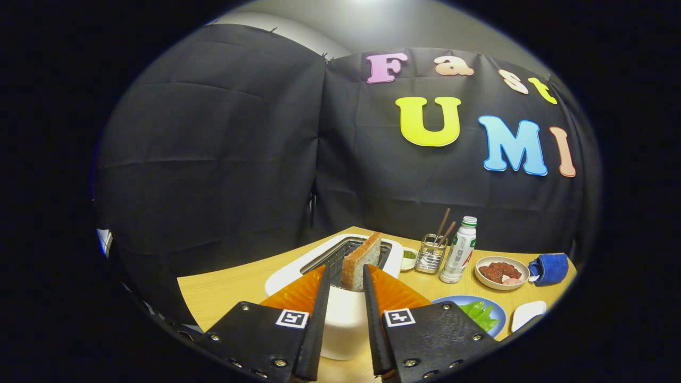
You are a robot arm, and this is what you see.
| the white bottle at (458, 250) z-depth | 32.3 cm |
| measured distance the spot at (242, 102) to the white toaster at (287, 277) | 74.7 cm |
| the spot at (347, 145) to the white bottle at (458, 250) dist | 73.6 cm |
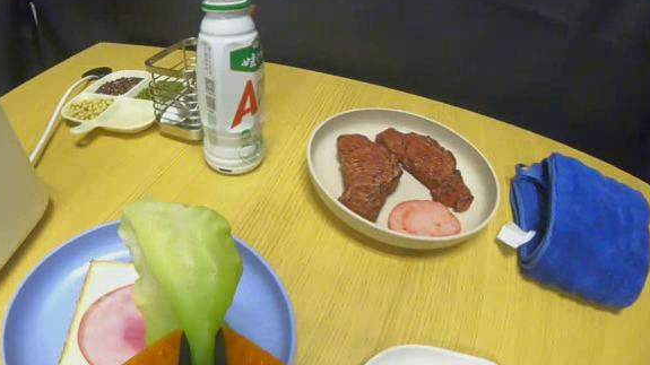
| the spot at (334, 33) z-depth | 56.8 cm |
| measured distance the blue plate at (31, 322) to the lettuce leaf at (182, 267) | 16.5 cm |
| the spot at (17, 100) to the white bottle at (230, 92) dist | 46.5 cm |
